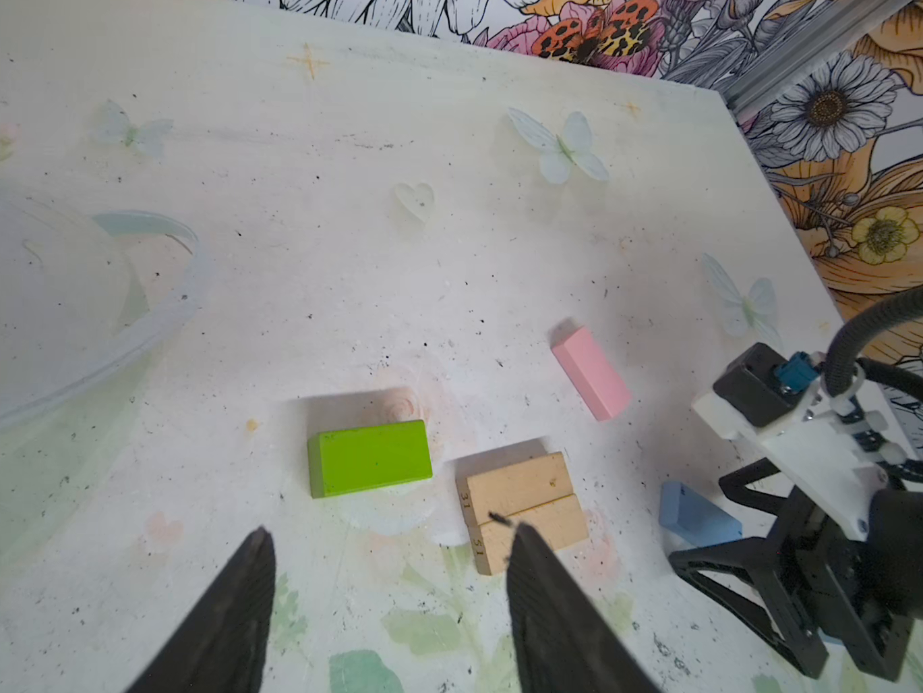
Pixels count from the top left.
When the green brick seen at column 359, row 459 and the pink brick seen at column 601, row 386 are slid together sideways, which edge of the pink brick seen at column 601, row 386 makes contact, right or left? left
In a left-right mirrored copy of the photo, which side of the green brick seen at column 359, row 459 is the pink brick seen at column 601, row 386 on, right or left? left
